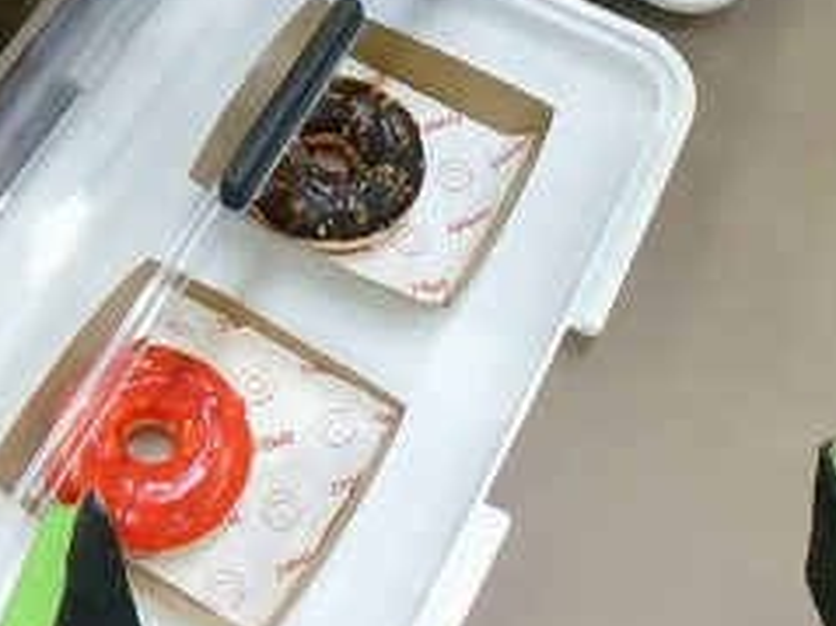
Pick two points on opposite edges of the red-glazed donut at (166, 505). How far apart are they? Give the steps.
Real span: about 7.4 cm
Edge pixels: (97, 420), (240, 495)
Span in the image = sqrt((240 - 97)^2 + (495 - 420)^2) = 161 px
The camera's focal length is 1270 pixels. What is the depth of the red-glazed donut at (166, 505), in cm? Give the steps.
Distance = focal length * real span / span in the image = 1270 * 7.4 / 161 = 58.4 cm
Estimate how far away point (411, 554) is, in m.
0.564
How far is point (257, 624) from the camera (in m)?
0.517
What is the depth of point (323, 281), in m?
0.627
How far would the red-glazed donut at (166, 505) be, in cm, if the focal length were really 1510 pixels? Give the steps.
Distance = focal length * real span / span in the image = 1510 * 7.4 / 161 = 69.4 cm
